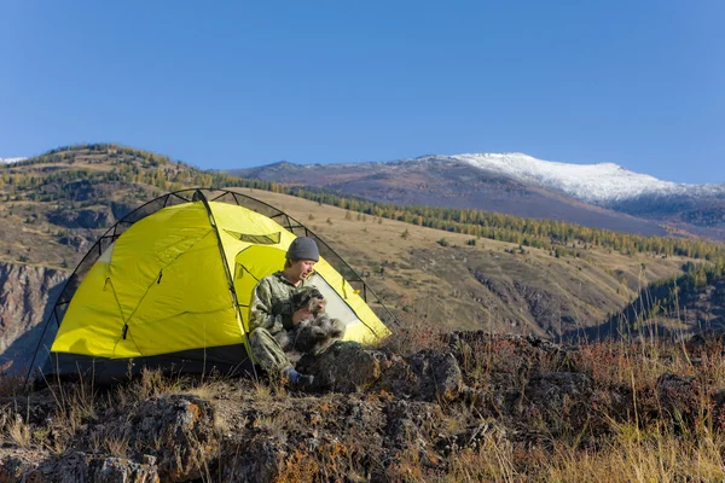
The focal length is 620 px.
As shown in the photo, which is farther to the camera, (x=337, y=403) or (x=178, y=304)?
(x=178, y=304)

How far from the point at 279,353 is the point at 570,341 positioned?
13.1ft

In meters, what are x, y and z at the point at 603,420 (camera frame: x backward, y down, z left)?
(-6.01, 1.73, -2.33)

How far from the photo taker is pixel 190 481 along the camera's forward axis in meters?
6.05

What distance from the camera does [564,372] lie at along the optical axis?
7.13 metres

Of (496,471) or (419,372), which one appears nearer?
(496,471)

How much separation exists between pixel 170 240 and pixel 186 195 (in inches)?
106

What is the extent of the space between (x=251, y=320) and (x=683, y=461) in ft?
17.5

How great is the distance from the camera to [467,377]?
7328 millimetres

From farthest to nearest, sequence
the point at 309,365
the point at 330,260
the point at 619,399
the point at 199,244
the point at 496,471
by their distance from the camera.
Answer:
1. the point at 330,260
2. the point at 199,244
3. the point at 309,365
4. the point at 619,399
5. the point at 496,471

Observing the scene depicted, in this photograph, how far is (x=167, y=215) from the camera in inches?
434

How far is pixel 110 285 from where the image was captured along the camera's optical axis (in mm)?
10078

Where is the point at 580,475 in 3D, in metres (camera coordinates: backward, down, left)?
(-4.66, 1.75, -1.64)

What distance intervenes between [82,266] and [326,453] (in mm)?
7610

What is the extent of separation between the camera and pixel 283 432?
6160 mm

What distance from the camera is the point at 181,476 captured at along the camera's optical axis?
6000 millimetres

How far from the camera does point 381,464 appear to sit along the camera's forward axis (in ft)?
18.9

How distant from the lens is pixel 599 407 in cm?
628

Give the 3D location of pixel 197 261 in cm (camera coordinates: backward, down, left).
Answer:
(-980, 31, 260)

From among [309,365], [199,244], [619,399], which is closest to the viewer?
[619,399]

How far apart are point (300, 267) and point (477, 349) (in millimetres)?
2726

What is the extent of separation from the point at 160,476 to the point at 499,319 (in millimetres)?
5352

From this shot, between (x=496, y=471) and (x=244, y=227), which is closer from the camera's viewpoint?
(x=496, y=471)
